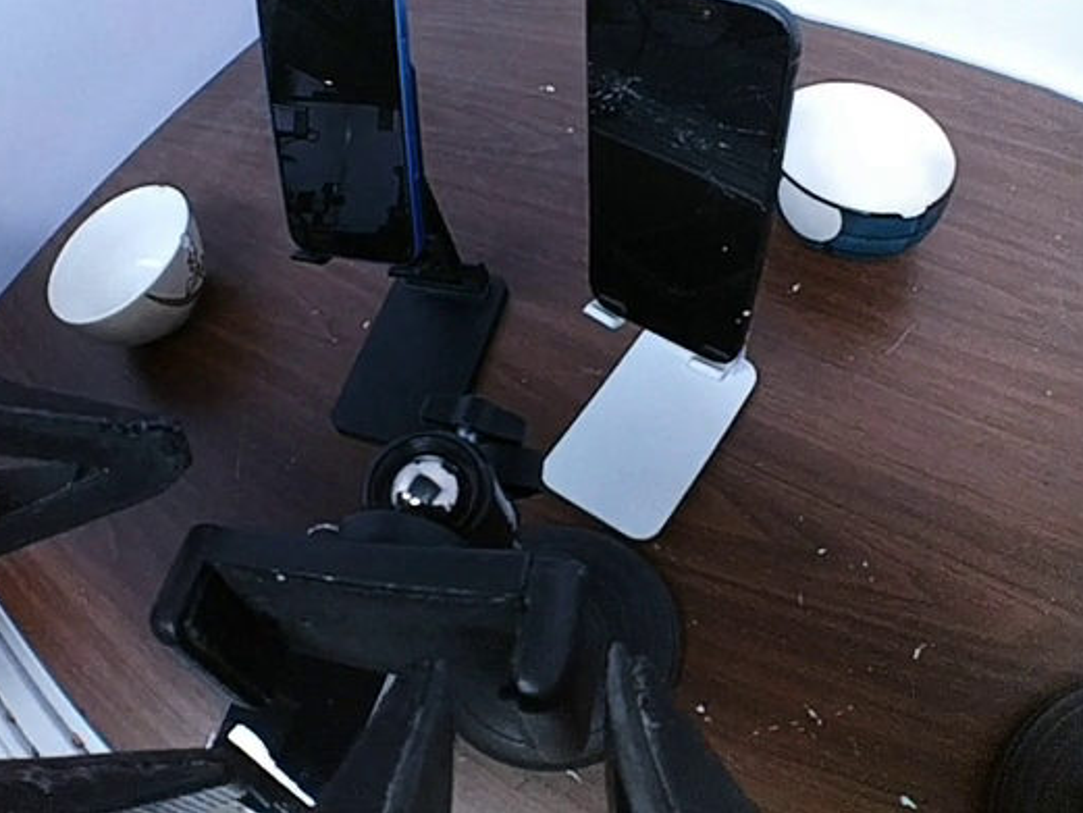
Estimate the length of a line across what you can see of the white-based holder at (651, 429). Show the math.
True size ≈ 6.5 cm
Edges: (600, 390), (708, 461)
Size in the image = √((708 − 600)² + (461 − 390)²) = 129 px
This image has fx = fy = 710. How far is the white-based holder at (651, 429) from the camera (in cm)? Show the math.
Depth = focal length × true size / size in the image = 710 × 6.5 / 129 = 35.8 cm
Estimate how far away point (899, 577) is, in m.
0.274
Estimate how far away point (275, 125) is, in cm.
29.6
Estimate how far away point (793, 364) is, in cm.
35.0
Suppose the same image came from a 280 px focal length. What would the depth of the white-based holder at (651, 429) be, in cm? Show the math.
Depth = focal length × true size / size in the image = 280 × 6.5 / 129 = 14.1 cm
